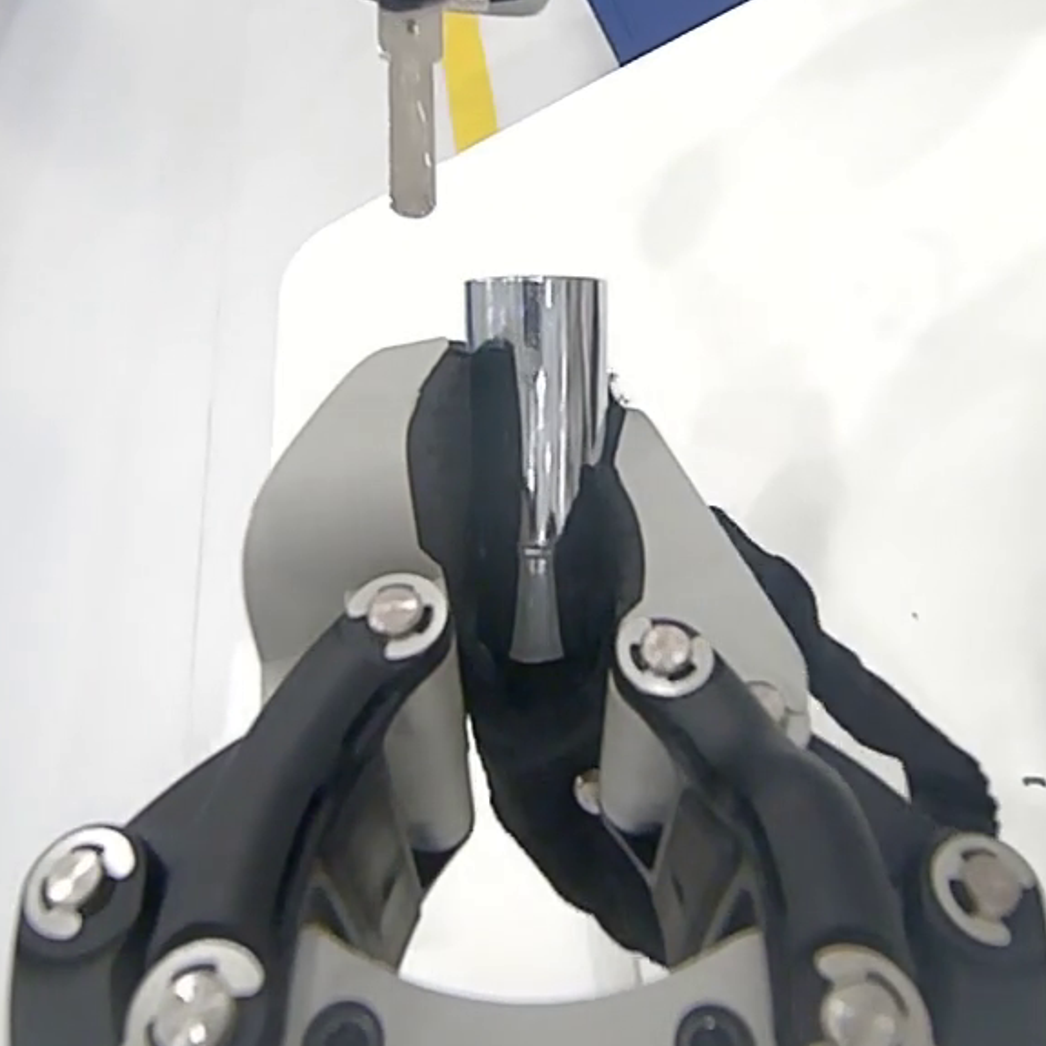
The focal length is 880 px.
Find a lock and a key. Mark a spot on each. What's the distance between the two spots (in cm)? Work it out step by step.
Lock: at (541, 442), depth: about 11.6 cm
Key: at (410, 115), depth: about 13.5 cm
Offset in the image plane: about 5.5 cm
Depth offset = 13.5 - 11.6 = 1.9 cm
Straight-line distance = sqrt(offset in the image plane^2 + depth offset^2) = sqrt(5.5^2 + 1.9^2) = 5.8 cm
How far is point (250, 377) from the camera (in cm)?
166.3
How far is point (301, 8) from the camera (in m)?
2.29
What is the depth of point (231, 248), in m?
1.91
